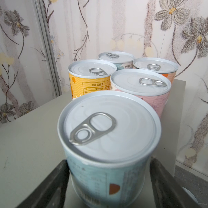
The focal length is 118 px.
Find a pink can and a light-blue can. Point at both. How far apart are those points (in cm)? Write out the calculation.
Pink can: at (140, 86), depth ≈ 13.8 cm
Light-blue can: at (107, 144), depth ≈ 7.2 cm
Gap in the image plane ≈ 5.5 cm
Depth gap = 13.8 - 7.2 = 6.6 cm
Straight-line distance = √(gap in the image plane² + depth gap²) = √(5.5² + 6.6²) = 8.6 cm
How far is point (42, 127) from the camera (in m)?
0.164
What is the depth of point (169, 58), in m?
0.400
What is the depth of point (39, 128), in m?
0.162
